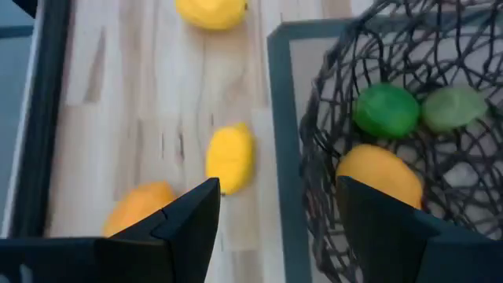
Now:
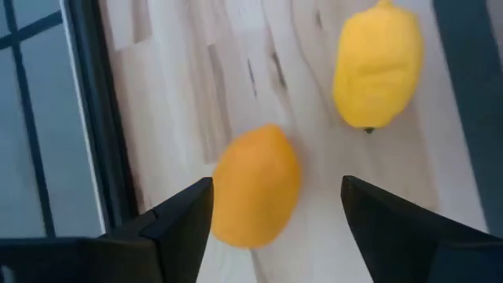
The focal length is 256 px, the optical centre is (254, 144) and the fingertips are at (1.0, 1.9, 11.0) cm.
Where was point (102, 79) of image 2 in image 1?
[47, 122]
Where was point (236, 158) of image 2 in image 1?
[132, 201]
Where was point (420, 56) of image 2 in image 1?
[247, 157]
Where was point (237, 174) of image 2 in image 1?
[130, 210]
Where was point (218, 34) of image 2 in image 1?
[146, 115]
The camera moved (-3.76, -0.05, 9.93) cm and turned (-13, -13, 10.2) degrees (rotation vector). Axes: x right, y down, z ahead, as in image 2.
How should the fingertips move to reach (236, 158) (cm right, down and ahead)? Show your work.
Match in image 1: (132, 201)
Lens distortion: small
With the camera's turn undone = (132, 201) rotated by (13, 13, -10.2) degrees = (205, 154)
Shift in x = 205 - 236 = -31 px
Pixels from centre = 205 - 254 = -49 px
Depth = (focal length × move right - pixels from centre × move ahead) / shift = (256 × (-3.76) - (-49) × 9.93) / (-31) = (-962.56 - (-486.57)) / (-31) = -475.99 / (-31) = 15.4 cm
Right of the camera = (x - centre x) × depth / focal length = (236 - 254) × 15.4 / 256 = -1.1 cm
Down from the camera = (y - centre y) × depth / focal length = (158 - 144) × 15.4 / 256 = 0.8 cm
Offset = (right, down, depth) - fingertips = (-1.1, 0.8, 15.4) - (1.0, 1.9, 11.0) = (-2.1, -1.1, 4.4) cm
Is that point where the fingertips would close? no
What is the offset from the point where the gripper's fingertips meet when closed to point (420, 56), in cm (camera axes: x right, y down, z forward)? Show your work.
Match in image 1: (247, 157)
Lens distortion: small
With the camera's turn undone = (247, 157) rotated by (13, 13, -10.2) degrees = (303, 94)
Shift in x = 303 - 420 = -117 px
Pixels from centre = 303 - 254 = 49 px
Depth = (focal length × move right - pixels from centre × move ahead) / shift = (256 × (-3.76) - 49 × 9.93) / (-117) = (-962.56 - 486.57) / (-117) = -1449.13 / (-117) = 12.4 cm
Right of the camera ≈ 8.2 cm
Down from the camera ≈ -4.3 cm
Offset = (right, down, depth) - fingertips = (8.2, -4.3, 12.4) - (1.0, 1.9, 11.0) = (7.2, -6.2, 1.4) cm
Is that point where the fingertips would close? no
